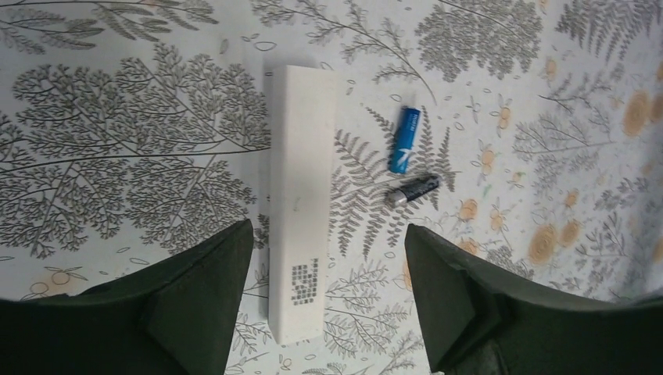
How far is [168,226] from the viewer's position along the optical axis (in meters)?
0.17

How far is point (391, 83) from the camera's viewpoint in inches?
8.33

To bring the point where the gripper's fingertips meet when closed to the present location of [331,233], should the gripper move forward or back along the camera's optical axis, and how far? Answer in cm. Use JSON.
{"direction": "forward", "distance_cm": 6.8}

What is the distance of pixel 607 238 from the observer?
0.38 metres

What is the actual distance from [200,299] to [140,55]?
0.12 metres

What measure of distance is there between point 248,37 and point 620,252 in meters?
0.47

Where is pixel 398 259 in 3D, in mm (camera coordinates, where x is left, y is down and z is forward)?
(-48, 50, 247)

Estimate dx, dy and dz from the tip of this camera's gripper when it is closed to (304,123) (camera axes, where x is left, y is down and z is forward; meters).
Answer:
(0.012, -0.052, 0.019)

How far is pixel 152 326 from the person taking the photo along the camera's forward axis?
6.9 centimetres

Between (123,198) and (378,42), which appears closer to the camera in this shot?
(123,198)

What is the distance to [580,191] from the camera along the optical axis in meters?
0.33

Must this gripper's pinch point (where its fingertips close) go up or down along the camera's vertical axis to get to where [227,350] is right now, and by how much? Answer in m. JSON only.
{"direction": "down", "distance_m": 0.039}

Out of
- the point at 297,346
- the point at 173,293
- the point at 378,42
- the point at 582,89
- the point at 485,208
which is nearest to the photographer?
the point at 173,293

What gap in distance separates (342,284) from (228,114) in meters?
0.13

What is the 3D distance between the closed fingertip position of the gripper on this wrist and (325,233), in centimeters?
3.7

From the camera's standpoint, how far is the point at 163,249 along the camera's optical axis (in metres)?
0.18

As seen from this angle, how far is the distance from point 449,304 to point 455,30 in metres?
0.19

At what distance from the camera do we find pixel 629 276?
0.42m

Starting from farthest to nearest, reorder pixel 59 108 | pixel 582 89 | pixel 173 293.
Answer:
1. pixel 582 89
2. pixel 59 108
3. pixel 173 293

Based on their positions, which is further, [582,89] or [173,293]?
[582,89]

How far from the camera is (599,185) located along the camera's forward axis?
13.51 inches

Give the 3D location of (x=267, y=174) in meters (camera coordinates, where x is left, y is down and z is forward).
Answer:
(0.037, -0.009, 0.190)

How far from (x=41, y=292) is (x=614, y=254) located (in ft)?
1.72

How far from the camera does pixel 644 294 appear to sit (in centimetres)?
44.9

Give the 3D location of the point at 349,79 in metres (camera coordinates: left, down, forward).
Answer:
(-0.010, -0.066, 0.199)

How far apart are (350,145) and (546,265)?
258 millimetres
